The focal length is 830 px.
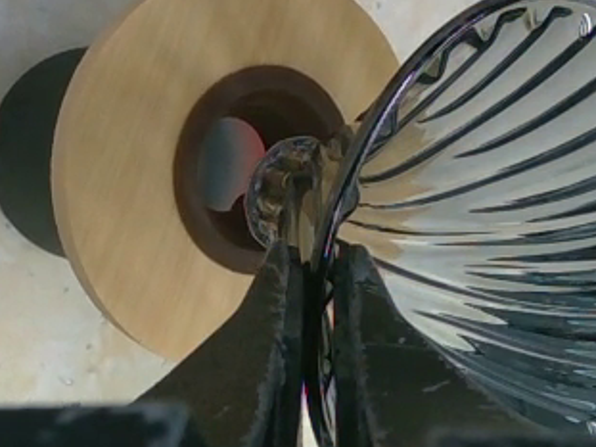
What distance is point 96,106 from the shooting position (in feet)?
0.690

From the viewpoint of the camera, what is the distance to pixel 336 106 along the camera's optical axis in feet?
0.828

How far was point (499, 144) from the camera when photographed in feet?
0.583

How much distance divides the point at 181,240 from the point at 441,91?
0.095 meters

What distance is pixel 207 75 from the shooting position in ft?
0.743

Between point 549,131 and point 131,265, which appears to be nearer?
point 549,131

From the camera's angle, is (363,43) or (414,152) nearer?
(414,152)

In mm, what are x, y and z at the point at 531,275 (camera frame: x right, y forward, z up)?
(54, 190, -12)

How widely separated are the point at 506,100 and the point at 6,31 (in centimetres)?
23.5

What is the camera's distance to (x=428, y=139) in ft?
0.568

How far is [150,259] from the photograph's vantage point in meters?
0.224

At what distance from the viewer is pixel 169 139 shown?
222 mm

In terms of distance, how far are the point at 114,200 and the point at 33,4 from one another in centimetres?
15.9

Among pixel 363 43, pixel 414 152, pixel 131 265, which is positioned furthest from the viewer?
pixel 363 43

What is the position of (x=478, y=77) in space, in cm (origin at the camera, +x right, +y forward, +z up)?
(3.6, 16.3, 2.9)

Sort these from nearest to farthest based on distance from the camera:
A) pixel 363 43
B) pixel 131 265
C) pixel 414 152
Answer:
pixel 414 152 → pixel 131 265 → pixel 363 43

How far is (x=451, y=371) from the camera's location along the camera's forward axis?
9.0 cm

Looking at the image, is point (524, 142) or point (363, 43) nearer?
point (524, 142)

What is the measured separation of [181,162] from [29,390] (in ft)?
0.588

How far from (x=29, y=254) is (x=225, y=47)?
6.51 inches

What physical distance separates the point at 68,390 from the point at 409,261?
22.7 centimetres

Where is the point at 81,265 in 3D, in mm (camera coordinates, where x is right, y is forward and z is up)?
(-55, 215, -10)

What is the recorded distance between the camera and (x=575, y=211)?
0.607ft
